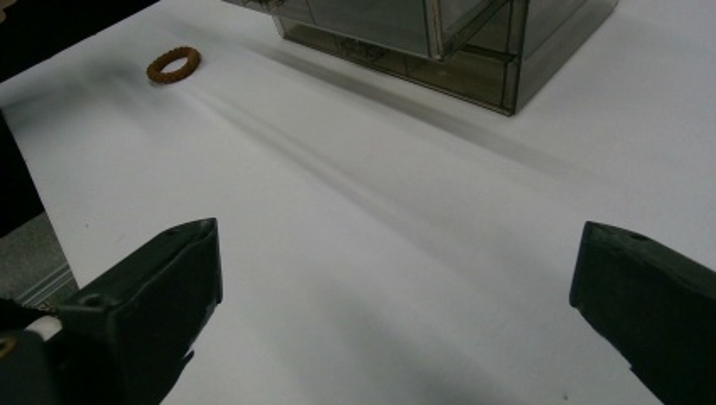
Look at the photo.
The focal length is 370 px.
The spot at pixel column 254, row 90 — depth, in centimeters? About 29.8 cm.
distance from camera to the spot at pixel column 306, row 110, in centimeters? 26.4 cm.
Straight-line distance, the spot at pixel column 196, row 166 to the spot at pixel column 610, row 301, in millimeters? Looks like 249 mm.
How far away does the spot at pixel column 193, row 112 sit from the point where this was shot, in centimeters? 30.1 cm or so.
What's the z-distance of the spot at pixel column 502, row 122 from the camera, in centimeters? I'd say 21.3 cm.
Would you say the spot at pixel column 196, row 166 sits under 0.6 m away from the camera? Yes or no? yes
